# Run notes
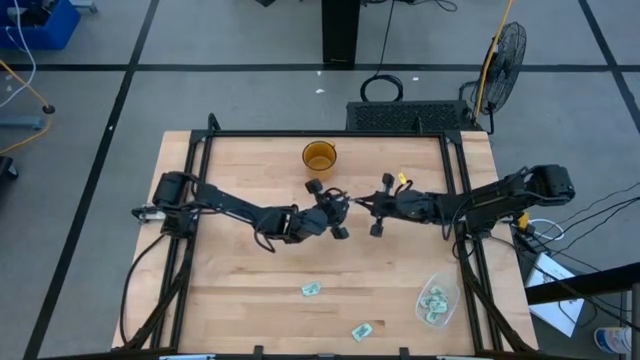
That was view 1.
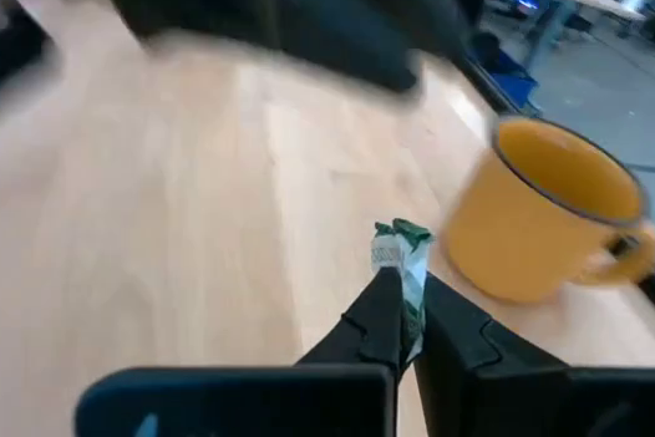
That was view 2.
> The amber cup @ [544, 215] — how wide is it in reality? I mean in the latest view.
Side to side, the width of the amber cup @ [544, 215] is about 140 millimeters.
